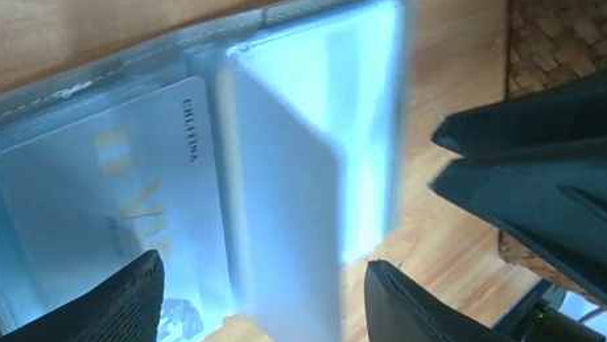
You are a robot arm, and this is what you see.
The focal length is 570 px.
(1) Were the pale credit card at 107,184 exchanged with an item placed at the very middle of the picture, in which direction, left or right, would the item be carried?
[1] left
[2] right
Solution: [1]
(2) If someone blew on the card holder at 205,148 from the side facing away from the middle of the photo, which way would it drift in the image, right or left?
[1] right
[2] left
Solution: [1]
